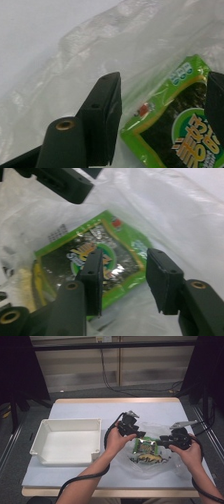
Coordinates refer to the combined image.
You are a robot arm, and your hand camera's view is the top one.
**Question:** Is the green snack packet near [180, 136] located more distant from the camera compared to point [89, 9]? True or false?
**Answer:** false

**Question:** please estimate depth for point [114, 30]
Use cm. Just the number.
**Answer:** 23.3

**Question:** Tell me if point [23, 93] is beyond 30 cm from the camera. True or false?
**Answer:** false

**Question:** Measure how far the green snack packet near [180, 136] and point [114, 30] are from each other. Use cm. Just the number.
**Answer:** 13.6

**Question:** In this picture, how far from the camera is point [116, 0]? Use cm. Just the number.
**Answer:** 25.6

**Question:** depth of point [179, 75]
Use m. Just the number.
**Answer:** 0.181

